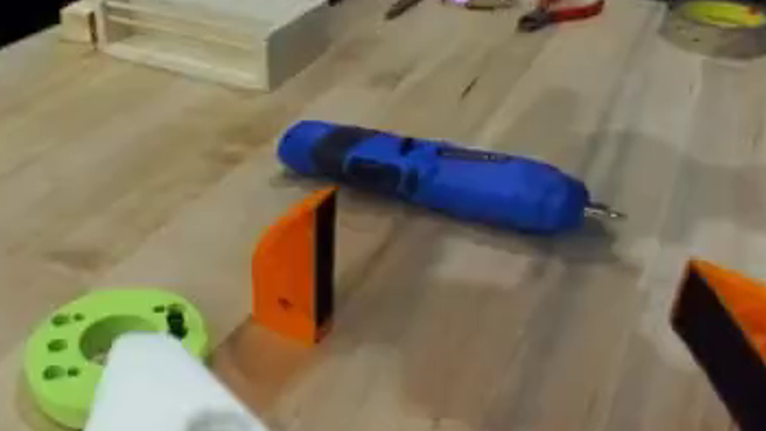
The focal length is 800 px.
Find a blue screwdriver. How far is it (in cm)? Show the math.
Position in the image: (489, 187)
Edges: (279, 145), (620, 213)
Apparent size = √((620 − 279)² + (213 − 145)²) = 348 px
True size ≈ 22.8 cm
Depth = focal length × true size / apparent size = 800 × 22.8 / 348 = 52.4 cm
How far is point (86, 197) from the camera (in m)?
0.54
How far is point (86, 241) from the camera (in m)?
0.49
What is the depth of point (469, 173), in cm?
49.3
